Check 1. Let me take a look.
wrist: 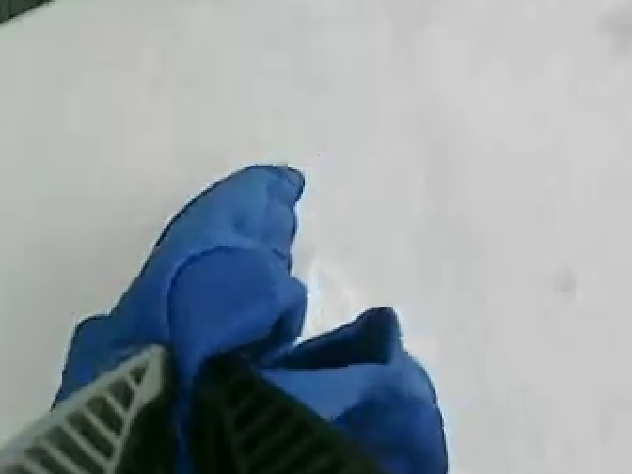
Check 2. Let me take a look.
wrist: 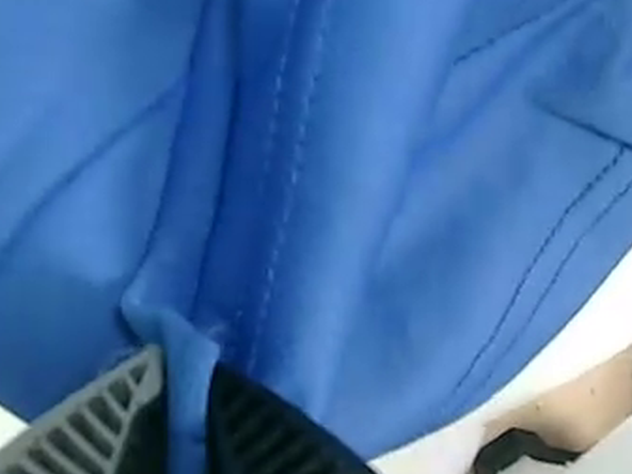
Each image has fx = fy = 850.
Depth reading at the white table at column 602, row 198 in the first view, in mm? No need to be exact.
301 mm
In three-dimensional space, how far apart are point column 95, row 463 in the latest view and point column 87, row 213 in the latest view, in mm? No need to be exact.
66 mm
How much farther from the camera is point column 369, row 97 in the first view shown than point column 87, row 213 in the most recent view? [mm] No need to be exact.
185 mm
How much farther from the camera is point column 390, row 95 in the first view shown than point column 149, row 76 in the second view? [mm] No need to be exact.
183 mm
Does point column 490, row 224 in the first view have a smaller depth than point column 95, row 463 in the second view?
No
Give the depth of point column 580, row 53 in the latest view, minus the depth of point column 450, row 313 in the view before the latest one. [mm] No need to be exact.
-141 mm
